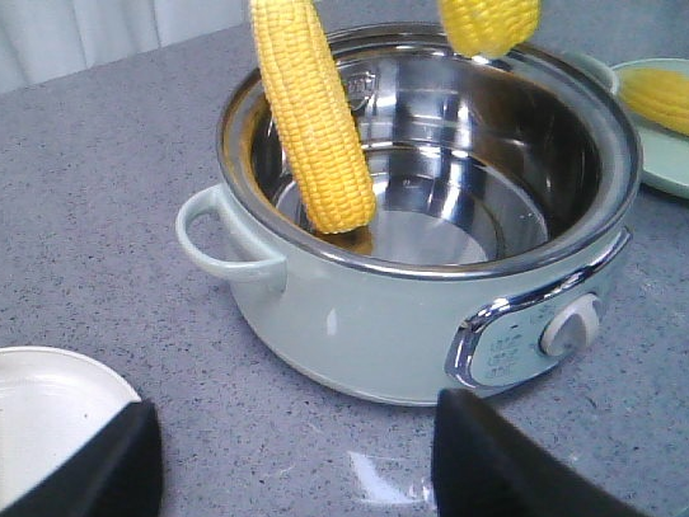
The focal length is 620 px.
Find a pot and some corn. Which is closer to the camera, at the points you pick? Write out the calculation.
Pot: pixel (476, 282), depth ≈ 29.1 cm
Corn: pixel (305, 95), depth ≈ 38.0 cm
Comparison: 29.1 < 38.0
Closer: pot
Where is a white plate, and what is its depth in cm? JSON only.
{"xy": [40, 400], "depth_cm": 39.7}
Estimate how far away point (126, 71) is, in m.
0.637
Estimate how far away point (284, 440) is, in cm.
37.0
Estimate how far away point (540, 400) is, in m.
0.380
